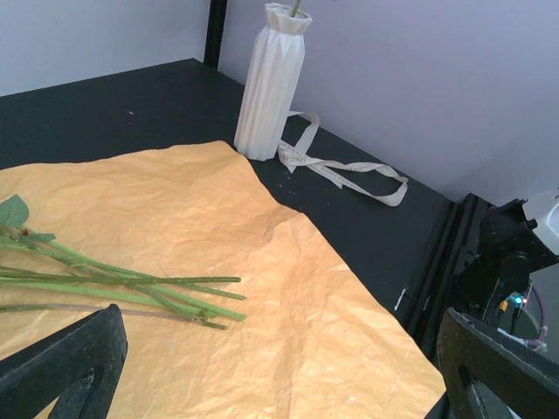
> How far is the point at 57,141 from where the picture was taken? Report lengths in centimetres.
around 51.7 cm
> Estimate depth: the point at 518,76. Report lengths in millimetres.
around 605 mm
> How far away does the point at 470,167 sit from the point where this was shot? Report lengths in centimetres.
around 71.5 cm
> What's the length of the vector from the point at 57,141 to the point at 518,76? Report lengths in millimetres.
around 780 mm
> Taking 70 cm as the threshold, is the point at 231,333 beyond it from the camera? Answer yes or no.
no
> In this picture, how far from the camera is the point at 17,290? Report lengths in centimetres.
around 34.0 cm
